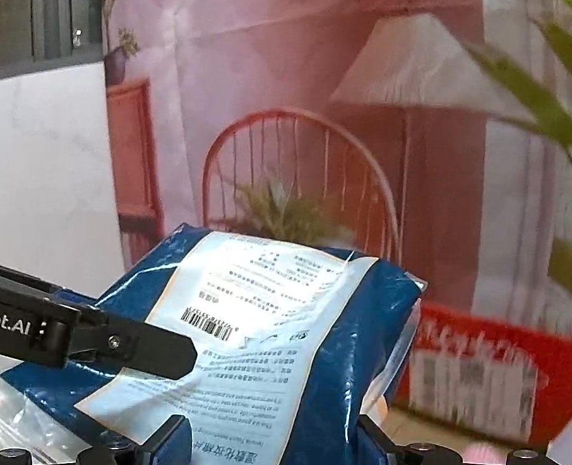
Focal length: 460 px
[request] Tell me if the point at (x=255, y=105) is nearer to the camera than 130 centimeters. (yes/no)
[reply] Yes.
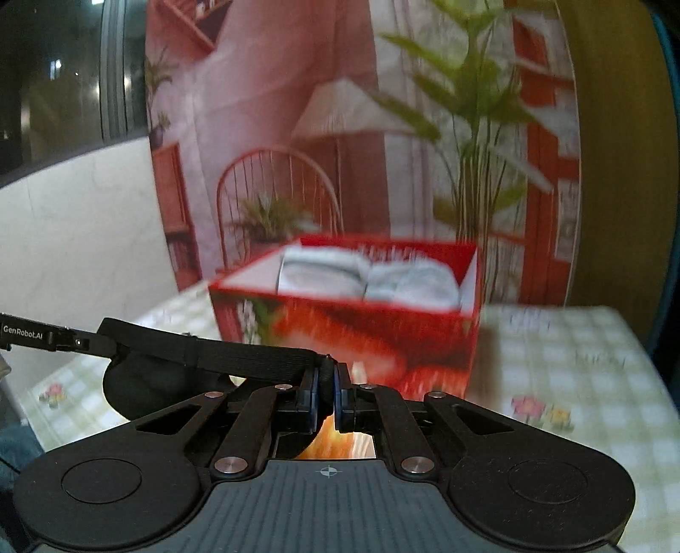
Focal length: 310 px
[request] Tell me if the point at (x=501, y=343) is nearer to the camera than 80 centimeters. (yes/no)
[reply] Yes.
